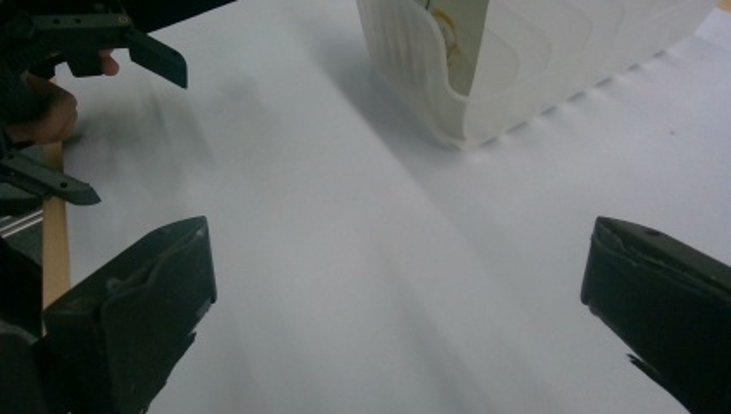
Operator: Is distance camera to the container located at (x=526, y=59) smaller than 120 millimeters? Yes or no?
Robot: no
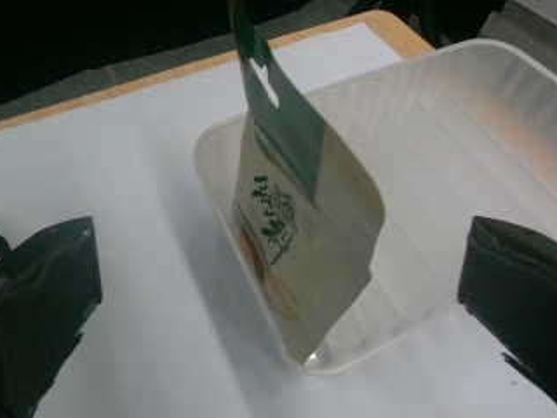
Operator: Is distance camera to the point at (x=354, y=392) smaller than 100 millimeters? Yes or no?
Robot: no
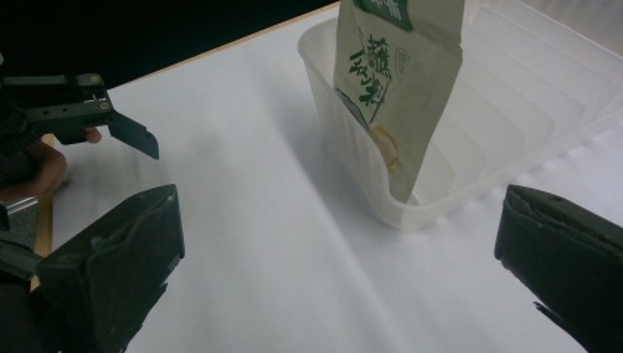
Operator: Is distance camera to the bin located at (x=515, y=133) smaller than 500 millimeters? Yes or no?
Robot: yes
